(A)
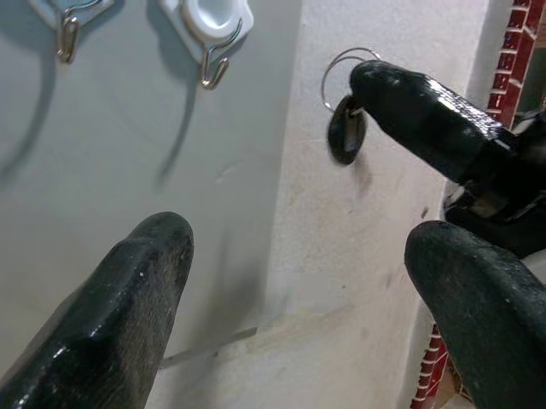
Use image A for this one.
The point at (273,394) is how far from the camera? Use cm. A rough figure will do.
about 30 cm

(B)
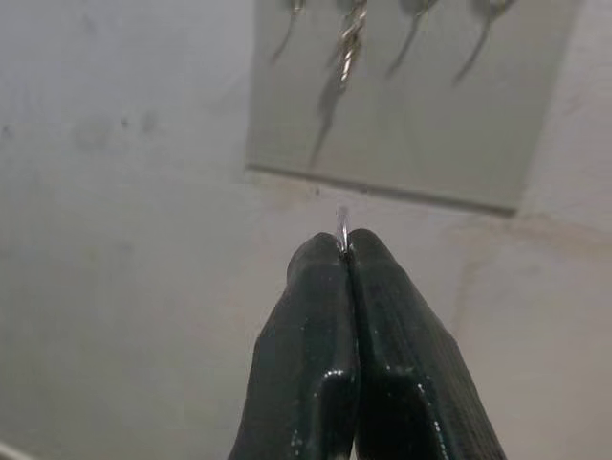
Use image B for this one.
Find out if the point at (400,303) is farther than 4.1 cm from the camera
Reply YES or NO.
YES

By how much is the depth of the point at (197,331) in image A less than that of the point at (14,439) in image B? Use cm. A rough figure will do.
60 cm

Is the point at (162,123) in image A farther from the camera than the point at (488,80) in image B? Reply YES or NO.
NO

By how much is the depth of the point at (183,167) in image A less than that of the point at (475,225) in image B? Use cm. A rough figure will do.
19 cm

